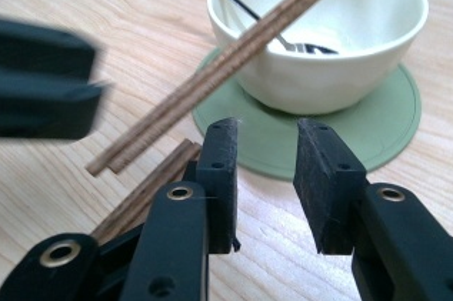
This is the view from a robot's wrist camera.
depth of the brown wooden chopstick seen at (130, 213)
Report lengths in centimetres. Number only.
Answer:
16.7
